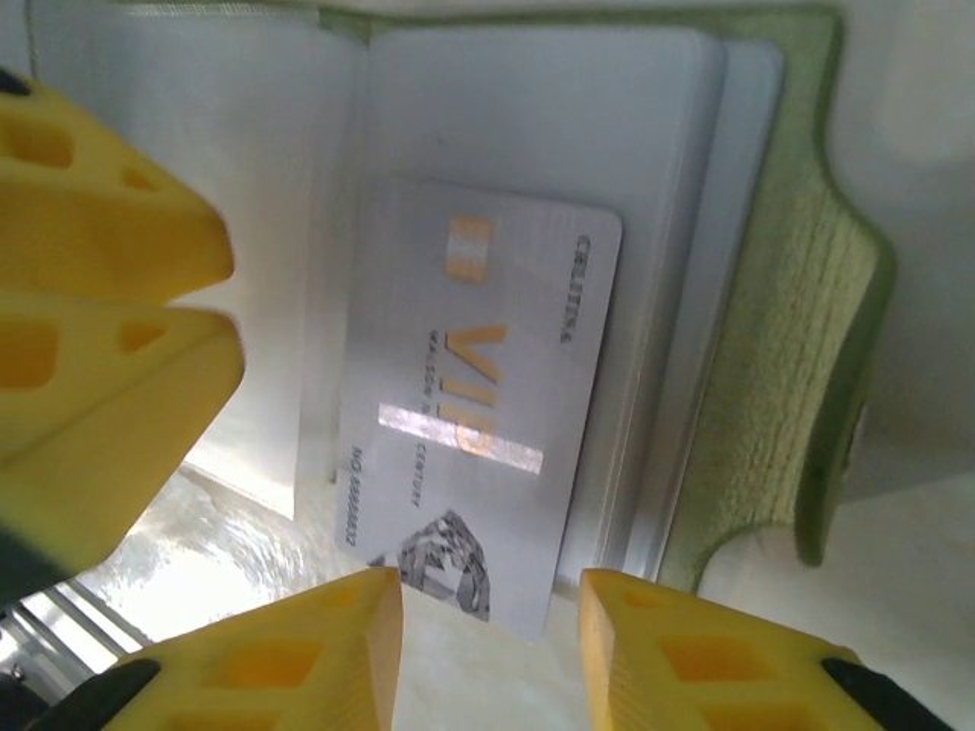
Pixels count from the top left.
Input: From the camera's perspective, does the open olive-green fabric card holder located at (777, 305) sit right or left of the hand?
Output: right
Input: What horizontal direction, left or right, takes the open olive-green fabric card holder located at (777, 305) to the thin silver plastic credit card located at (473, 411) in this picture?
Output: left
